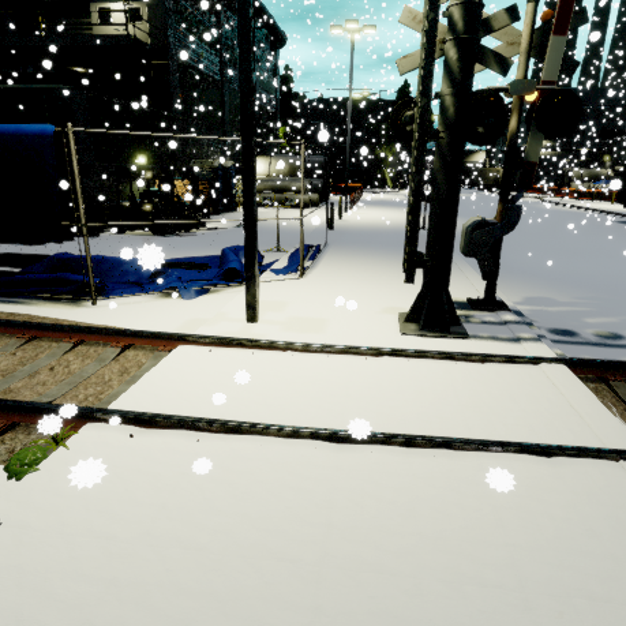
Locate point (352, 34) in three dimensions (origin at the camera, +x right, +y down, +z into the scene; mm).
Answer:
(2169, -15094, 23544)

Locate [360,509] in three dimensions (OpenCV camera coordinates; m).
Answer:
(0.37, 1.49, 3.30)

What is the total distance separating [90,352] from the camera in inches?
247

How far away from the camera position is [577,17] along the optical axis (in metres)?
6.86

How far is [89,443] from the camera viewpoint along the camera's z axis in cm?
406

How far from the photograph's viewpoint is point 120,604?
101 inches

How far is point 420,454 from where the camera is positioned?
395cm

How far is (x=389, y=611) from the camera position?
8.32ft

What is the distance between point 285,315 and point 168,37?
20689 mm

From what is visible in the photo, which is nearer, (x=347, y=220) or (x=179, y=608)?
(x=179, y=608)

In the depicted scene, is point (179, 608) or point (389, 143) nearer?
point (179, 608)

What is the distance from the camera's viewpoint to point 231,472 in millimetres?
3703

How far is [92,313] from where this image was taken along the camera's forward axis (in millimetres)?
8108

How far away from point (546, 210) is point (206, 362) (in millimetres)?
37833

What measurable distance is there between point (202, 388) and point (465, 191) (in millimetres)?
73931

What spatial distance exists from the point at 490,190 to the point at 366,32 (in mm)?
52996

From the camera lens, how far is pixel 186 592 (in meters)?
2.65

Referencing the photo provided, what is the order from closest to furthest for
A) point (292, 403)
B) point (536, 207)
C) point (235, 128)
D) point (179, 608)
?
point (179, 608)
point (292, 403)
point (235, 128)
point (536, 207)

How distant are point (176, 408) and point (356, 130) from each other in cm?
6284

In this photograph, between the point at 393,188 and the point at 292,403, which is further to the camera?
the point at 393,188

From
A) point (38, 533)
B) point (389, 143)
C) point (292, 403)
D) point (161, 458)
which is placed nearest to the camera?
point (38, 533)

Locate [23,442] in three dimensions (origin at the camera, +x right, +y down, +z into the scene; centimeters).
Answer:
(-274, 123, 424)

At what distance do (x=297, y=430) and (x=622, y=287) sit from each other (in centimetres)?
1112
